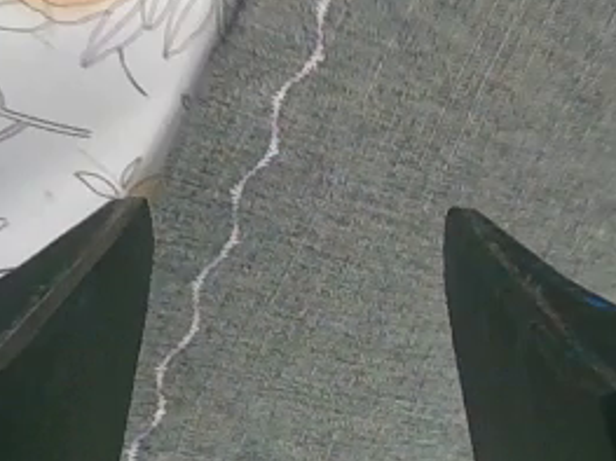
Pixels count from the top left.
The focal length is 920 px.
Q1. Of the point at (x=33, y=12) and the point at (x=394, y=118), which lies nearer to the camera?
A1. The point at (x=33, y=12)

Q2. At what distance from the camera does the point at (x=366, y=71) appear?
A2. 21.2 centimetres

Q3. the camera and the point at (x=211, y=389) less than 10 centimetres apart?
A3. Nope

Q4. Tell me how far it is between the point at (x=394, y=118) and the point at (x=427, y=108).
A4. 0.9 centimetres

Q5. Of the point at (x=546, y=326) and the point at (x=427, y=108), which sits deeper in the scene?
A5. The point at (x=427, y=108)

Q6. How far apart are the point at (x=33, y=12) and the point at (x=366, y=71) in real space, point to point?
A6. 7.6 centimetres

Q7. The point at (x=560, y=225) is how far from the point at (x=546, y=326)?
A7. 15.9 centimetres

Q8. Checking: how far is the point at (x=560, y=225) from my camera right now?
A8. 24.8 centimetres

